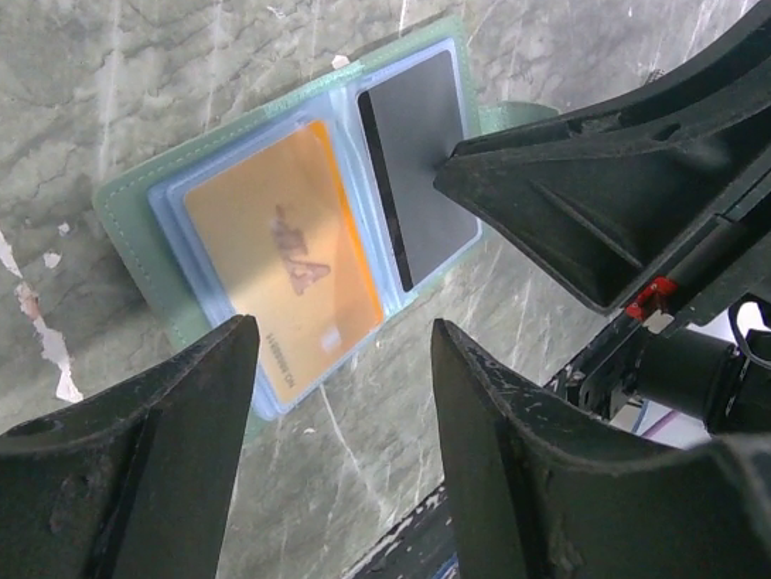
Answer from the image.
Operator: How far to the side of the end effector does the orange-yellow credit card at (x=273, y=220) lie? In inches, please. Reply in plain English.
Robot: The left-right offset of the orange-yellow credit card at (x=273, y=220) with respect to the end effector is 1.2 in left.
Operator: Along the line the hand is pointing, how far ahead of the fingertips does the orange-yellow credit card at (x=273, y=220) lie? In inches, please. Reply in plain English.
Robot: The fingertips would come level with the orange-yellow credit card at (x=273, y=220) after a forward move of 1.6 in.
